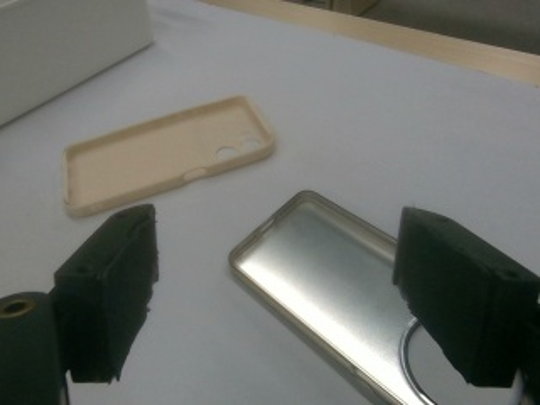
How far from the camera would you say the surface at column 481, row 378 is?
Approximately 0.073 m.
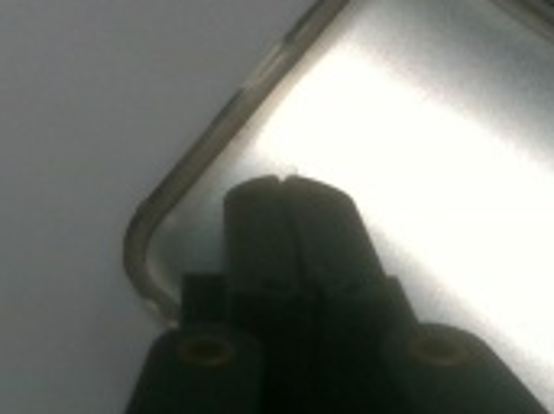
How far from the camera would you say the surface at column 273, row 166 is?
Approximately 0.118 m.
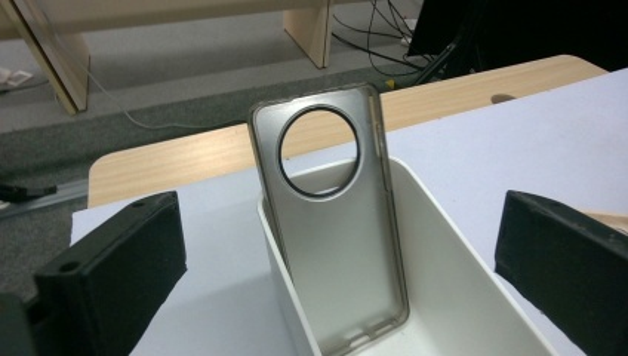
How far from the camera would you say the surface at column 400, row 242 is?
Approximately 0.216 m.
